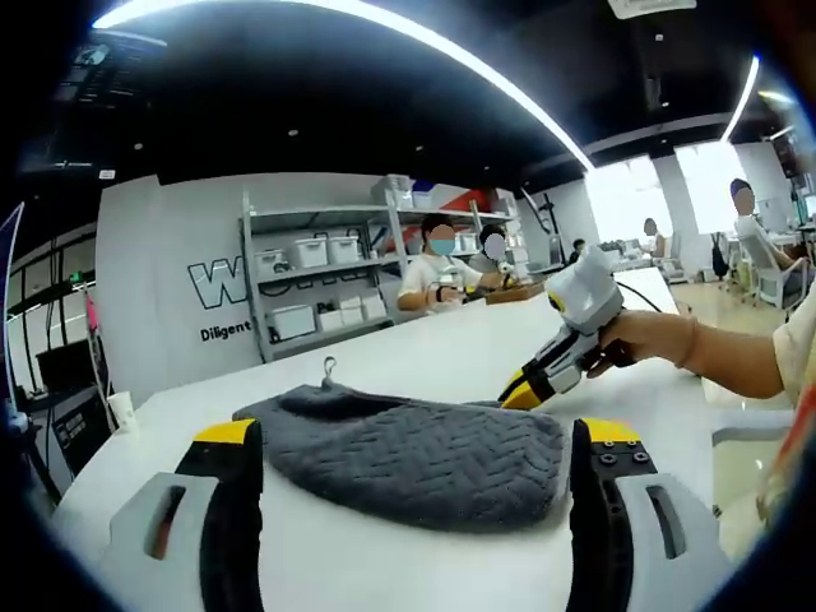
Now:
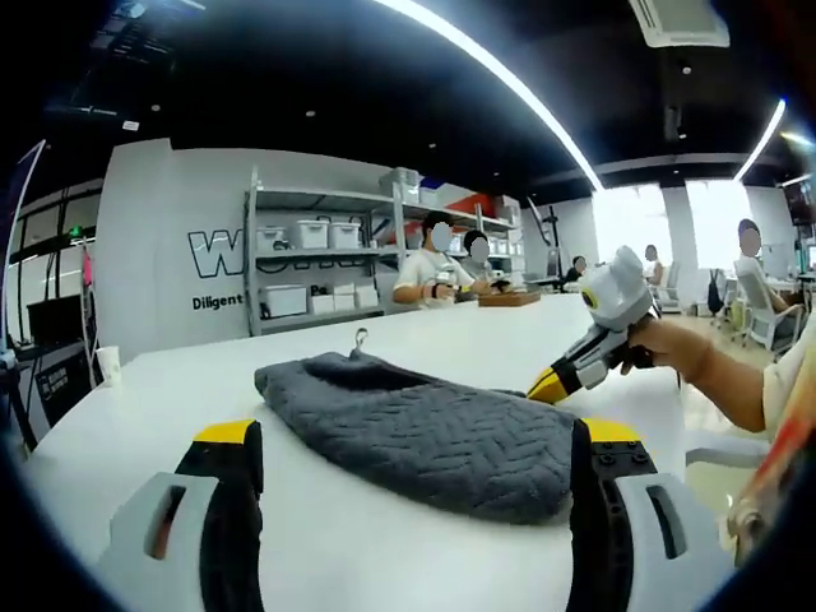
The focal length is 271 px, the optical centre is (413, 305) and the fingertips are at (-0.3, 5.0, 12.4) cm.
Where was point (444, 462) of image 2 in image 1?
[426, 484]
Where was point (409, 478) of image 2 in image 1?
[396, 505]
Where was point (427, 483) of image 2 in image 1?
[413, 508]
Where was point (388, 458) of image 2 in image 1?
[372, 488]
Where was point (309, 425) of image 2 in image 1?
[292, 464]
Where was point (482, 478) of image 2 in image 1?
[466, 496]
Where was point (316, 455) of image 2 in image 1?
[305, 492]
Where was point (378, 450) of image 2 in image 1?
[360, 481]
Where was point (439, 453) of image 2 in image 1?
[420, 476]
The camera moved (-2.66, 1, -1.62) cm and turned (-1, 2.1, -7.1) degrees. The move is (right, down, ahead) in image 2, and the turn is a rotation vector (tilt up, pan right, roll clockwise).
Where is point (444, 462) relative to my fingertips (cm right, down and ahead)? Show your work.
Same point in image 1: (426, 484)
Lens distortion: too large to triangulate
Estimated depth: about 15.8 cm
Right of the camera: about 2.1 cm
Down from the camera: about 10.5 cm
Offset = (right, down, depth) - fingertips = (2.1, 10.5, 15.8) - (-0.3, 5.0, 12.4) = (2.4, 5.5, 3.4) cm
Between the fingers? no
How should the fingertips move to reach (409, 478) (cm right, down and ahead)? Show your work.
Same point in image 1: (396, 505)
Lens distortion: too large to triangulate
Estimated depth: about 15.6 cm
Right of the camera: about -0.2 cm
Down from the camera: about 11.7 cm
Offset = (right, down, depth) - fingertips = (-0.2, 11.7, 15.6) - (-0.3, 5.0, 12.4) = (0.1, 6.7, 3.2) cm
Between the fingers? no
